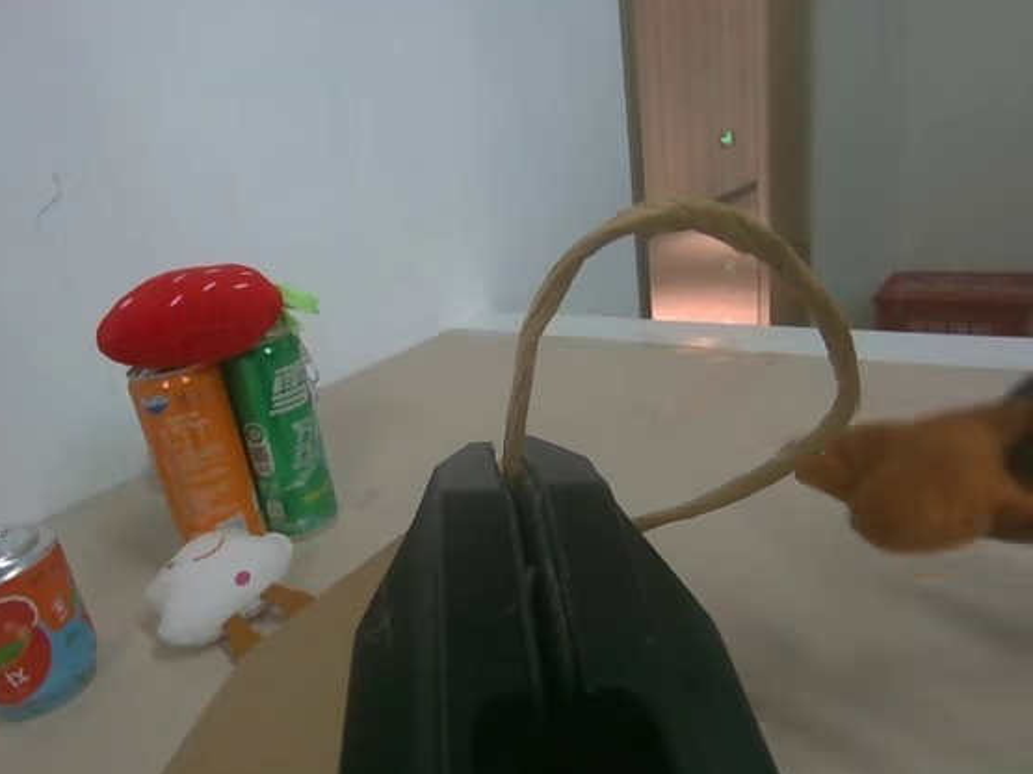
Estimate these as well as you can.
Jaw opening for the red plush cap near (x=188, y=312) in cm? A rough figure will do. I'd say 6 cm.
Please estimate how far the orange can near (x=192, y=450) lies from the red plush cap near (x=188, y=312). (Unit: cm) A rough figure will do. About 9 cm apart.
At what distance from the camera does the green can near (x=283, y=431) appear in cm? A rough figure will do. 50 cm.
